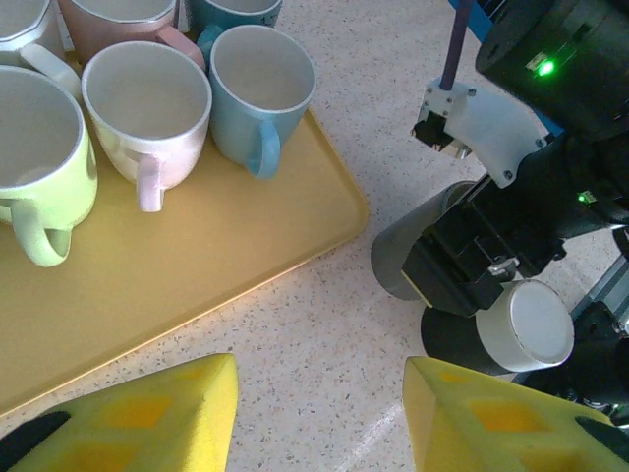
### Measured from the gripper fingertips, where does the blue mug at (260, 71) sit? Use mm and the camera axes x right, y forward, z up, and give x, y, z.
(-45, 219, 168)

